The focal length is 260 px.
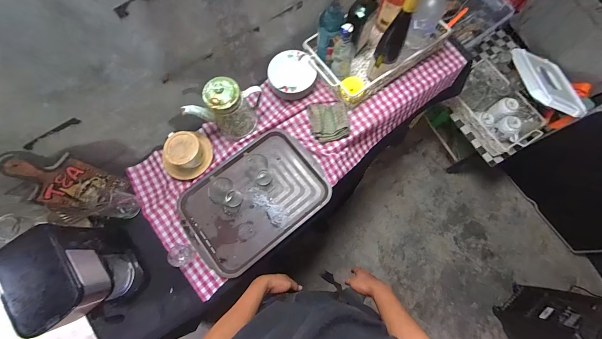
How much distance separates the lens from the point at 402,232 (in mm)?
1497

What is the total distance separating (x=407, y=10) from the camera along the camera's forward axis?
606 mm

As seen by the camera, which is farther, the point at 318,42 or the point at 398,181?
the point at 398,181

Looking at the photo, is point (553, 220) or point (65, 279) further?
point (553, 220)

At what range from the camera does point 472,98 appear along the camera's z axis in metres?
1.17

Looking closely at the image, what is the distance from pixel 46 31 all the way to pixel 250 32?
1.409 ft

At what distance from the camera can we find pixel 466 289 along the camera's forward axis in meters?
1.43

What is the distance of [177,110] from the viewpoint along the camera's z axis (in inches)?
30.38

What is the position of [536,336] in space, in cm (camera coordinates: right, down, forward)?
(107.4, 75.9, 118.8)

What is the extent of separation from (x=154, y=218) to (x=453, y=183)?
1582 millimetres

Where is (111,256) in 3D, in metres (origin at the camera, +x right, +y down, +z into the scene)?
(-0.507, 0.232, 0.695)

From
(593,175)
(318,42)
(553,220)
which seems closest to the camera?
(318,42)

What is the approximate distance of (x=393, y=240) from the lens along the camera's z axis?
4.864ft

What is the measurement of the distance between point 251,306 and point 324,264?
35.17 inches

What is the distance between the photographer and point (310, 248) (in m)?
1.41

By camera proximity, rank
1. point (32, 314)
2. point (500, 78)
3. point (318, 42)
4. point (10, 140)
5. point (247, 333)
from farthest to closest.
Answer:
1. point (500, 78)
2. point (318, 42)
3. point (10, 140)
4. point (32, 314)
5. point (247, 333)

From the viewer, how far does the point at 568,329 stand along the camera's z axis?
3.361ft

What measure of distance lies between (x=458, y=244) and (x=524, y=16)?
1221mm

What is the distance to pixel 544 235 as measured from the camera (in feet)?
4.92

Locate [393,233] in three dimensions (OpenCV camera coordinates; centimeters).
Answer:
(52.8, 36.6, 149.1)

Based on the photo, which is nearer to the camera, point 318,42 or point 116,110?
point 116,110

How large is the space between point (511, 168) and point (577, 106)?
746mm

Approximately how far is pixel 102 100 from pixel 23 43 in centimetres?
17.2
